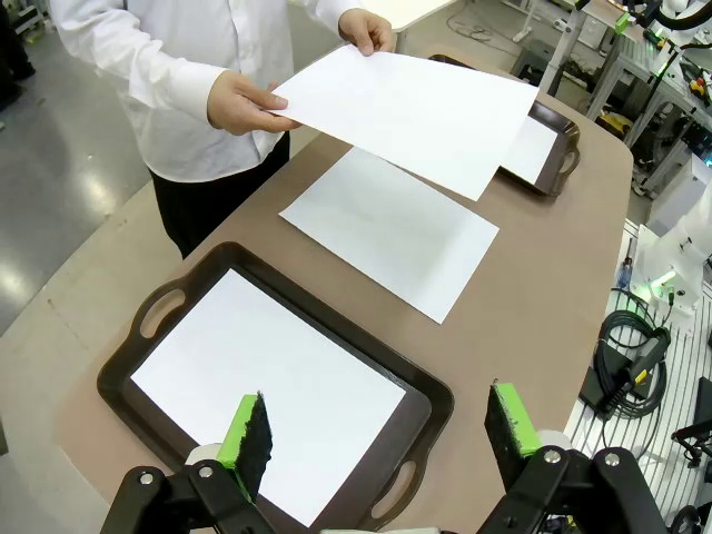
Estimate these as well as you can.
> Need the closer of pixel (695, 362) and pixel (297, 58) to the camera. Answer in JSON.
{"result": "pixel (695, 362)"}
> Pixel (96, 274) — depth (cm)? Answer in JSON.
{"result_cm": 145}
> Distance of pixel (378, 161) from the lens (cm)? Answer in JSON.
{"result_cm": 70}
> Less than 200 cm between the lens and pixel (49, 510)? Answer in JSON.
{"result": true}
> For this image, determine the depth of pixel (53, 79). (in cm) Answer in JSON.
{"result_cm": 213}
